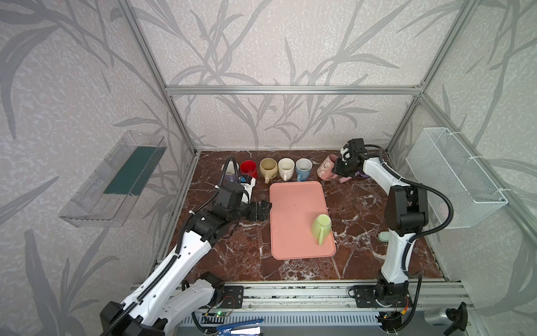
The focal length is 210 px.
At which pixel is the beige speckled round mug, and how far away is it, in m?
(267, 167), 1.106 m
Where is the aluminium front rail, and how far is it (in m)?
(306, 303), 0.744 m
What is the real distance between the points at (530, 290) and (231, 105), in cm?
125.3
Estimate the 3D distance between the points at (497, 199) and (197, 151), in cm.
134.4
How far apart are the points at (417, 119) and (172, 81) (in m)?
1.201
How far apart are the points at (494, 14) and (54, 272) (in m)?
1.482
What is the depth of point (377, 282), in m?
0.686
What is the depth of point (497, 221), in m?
0.658
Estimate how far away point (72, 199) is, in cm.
55.9
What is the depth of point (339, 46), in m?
0.847
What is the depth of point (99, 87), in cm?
65.0
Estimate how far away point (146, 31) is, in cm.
79.2
